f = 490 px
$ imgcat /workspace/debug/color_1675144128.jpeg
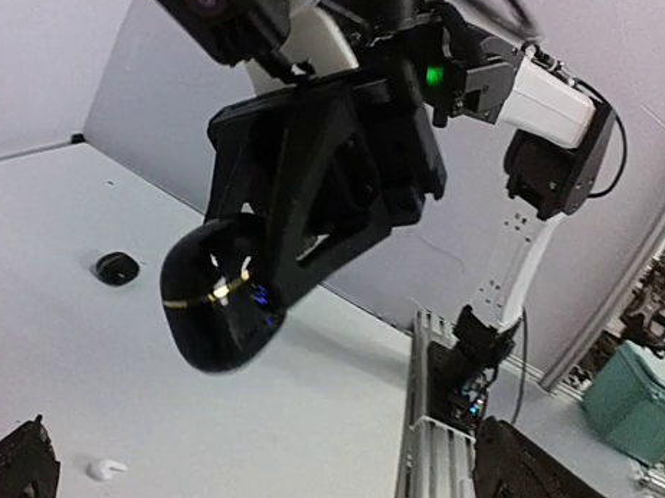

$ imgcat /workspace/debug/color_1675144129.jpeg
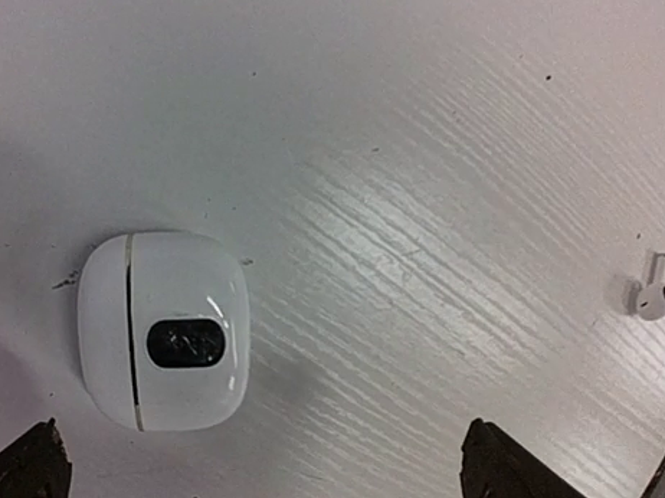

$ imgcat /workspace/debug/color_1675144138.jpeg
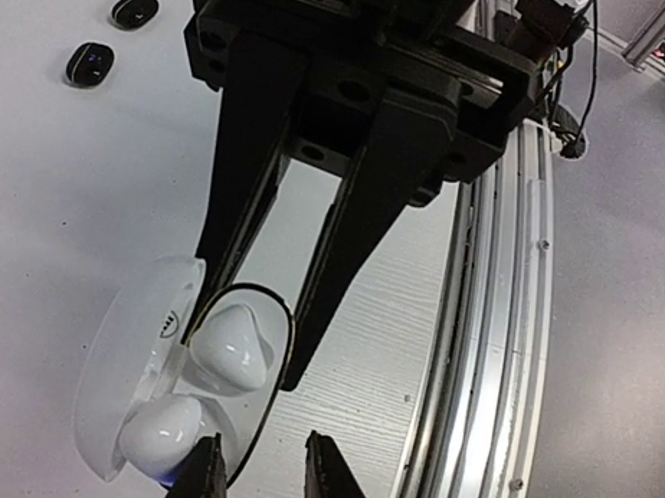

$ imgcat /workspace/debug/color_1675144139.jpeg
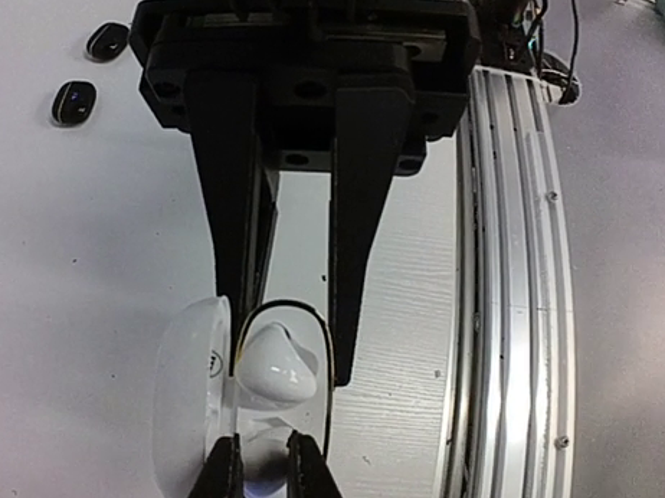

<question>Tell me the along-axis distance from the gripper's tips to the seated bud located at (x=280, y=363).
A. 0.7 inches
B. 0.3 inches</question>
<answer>A.</answer>
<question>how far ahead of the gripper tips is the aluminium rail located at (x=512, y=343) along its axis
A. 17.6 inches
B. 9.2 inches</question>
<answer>B.</answer>
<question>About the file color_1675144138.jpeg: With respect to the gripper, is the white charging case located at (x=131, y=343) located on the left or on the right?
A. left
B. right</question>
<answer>A.</answer>
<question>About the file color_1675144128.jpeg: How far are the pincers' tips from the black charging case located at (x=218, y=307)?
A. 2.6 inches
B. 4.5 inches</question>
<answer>A.</answer>
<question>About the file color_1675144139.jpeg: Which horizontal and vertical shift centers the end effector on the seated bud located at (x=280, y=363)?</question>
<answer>right 0.1 inches, up 0.4 inches</answer>
